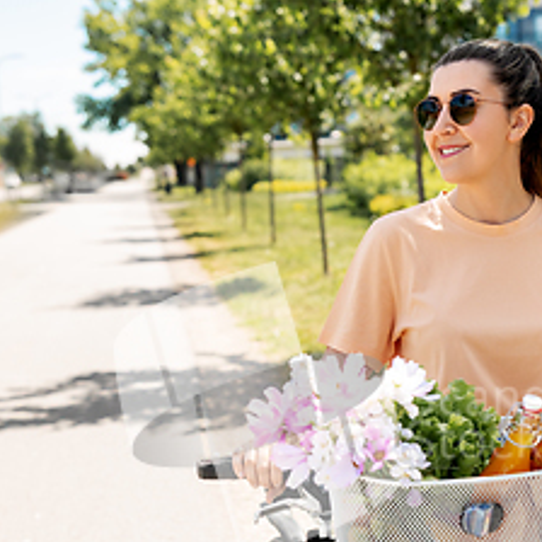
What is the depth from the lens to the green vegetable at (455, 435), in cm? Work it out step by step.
Opposite edges: (436, 390), (475, 476)
True size across the line of sight ≈ 15.2 cm
Size in the image = √((475 - 436)² + (476 - 390)²) = 94 px
Focal length ≈ 1090 px
Depth = focal length × true size / size in the image = 1090 × 15.2 / 94 = 176.3 cm
